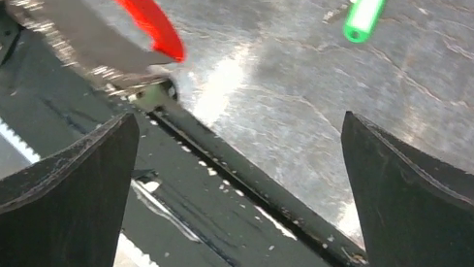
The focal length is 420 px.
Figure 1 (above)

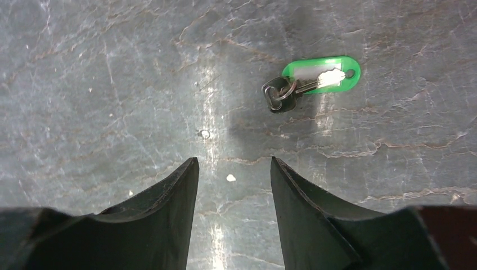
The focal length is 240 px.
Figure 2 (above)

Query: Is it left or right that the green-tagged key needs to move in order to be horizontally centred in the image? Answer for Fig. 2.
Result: left
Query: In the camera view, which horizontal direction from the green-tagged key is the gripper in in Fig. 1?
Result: left
